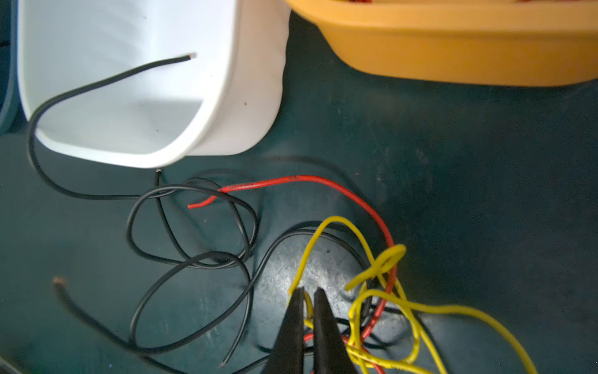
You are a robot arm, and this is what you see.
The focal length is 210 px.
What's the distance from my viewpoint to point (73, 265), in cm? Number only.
23
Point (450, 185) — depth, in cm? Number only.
11
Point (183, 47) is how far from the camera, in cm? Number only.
17
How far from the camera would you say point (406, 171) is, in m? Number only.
0.12
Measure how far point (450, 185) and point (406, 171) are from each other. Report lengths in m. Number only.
0.02
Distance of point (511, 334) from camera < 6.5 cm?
No.
